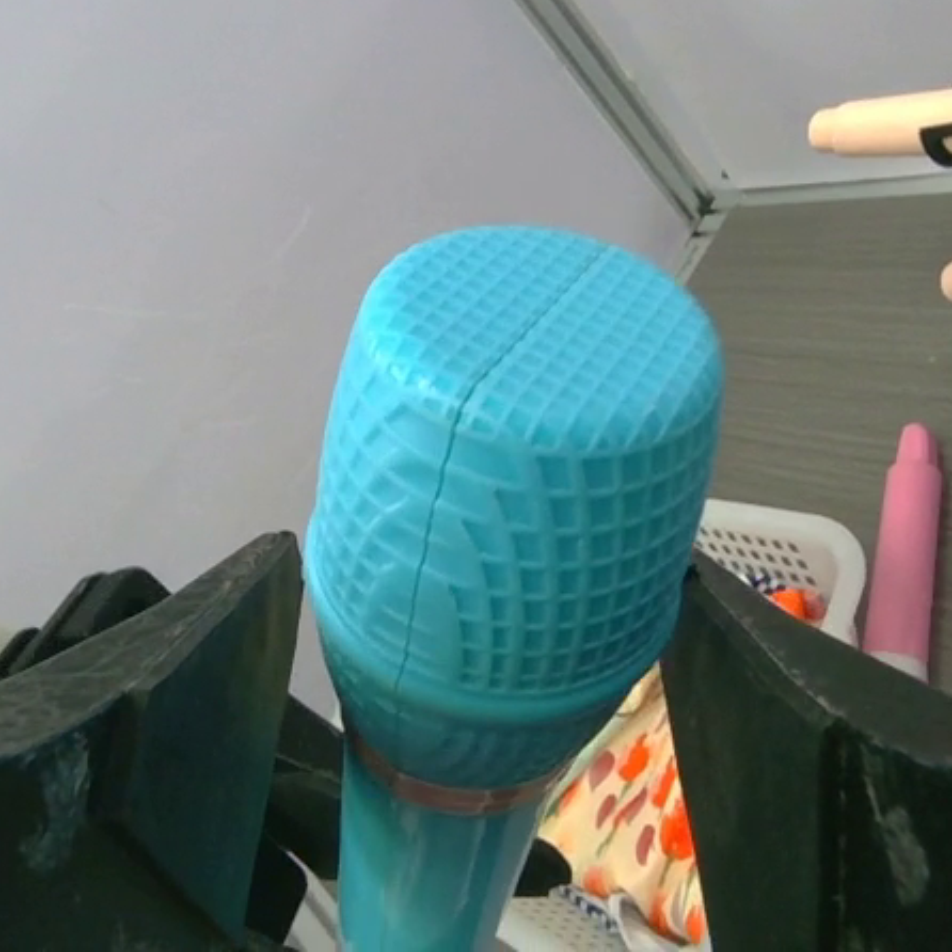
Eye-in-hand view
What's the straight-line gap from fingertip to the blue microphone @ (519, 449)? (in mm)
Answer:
73 mm.
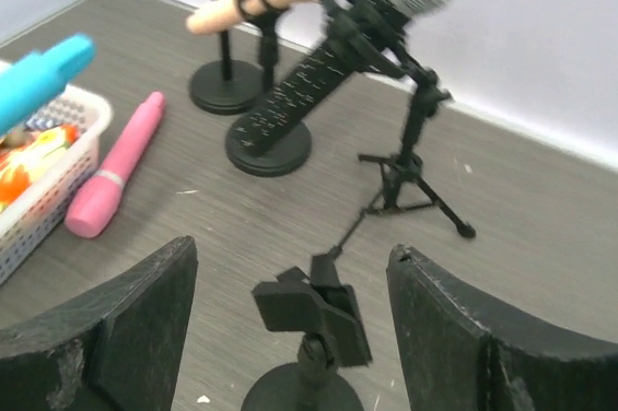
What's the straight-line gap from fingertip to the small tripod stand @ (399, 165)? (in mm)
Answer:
352 mm.
